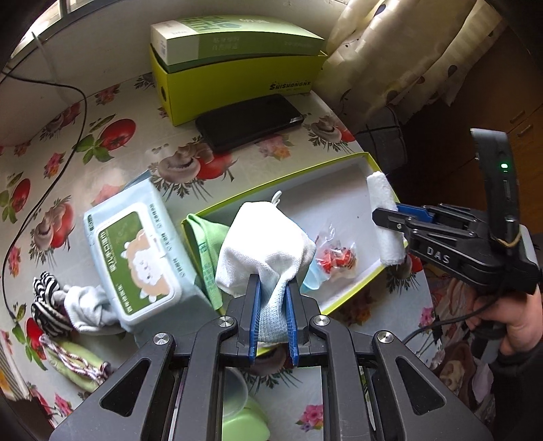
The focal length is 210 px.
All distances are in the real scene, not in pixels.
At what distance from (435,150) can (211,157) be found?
87.9cm

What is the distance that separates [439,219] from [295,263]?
0.174 m

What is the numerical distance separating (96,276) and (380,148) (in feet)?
2.500

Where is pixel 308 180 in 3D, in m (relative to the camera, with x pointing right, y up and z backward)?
(0.052, 0.064, -0.276)

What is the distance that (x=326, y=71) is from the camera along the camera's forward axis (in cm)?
32.6

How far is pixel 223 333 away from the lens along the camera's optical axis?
0.240 ft

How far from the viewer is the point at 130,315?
0.131 m

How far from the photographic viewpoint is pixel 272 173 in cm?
27.6

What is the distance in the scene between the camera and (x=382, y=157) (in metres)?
0.589

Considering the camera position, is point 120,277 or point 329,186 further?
point 329,186

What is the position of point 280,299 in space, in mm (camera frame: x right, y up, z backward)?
(5, -38, -108)

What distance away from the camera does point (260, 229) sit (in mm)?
127

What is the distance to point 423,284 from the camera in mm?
284

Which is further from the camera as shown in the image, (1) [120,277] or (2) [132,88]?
(2) [132,88]

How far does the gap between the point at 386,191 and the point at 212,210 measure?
7.28 inches

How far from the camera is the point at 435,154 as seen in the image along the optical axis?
632 mm

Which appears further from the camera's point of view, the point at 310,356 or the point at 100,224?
the point at 100,224

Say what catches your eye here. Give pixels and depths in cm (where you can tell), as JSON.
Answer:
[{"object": "striped sock", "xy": [48, 302]}, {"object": "green pouch", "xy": [75, 363]}, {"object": "green box", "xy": [238, 78], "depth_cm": 24.3}, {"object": "bunched white cloth", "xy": [263, 248], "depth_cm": 11.7}, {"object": "black phone", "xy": [249, 120], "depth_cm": 28.5}, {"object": "small clear bag", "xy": [334, 256]}]
